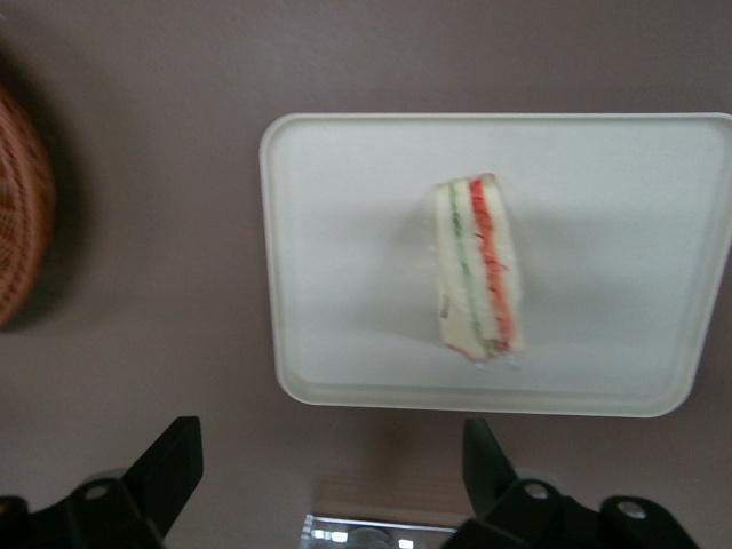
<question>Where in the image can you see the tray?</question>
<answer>(x=343, y=228)</answer>
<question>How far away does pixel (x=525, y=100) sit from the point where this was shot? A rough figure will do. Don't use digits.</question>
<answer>thirty-four centimetres</answer>
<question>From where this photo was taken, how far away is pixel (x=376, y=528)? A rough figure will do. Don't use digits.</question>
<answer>forty-eight centimetres</answer>
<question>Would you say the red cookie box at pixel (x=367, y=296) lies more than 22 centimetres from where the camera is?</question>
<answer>no red cookie box visible</answer>
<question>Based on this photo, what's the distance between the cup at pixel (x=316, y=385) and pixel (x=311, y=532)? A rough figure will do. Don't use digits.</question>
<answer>not in this picture</answer>
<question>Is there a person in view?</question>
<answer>no</answer>
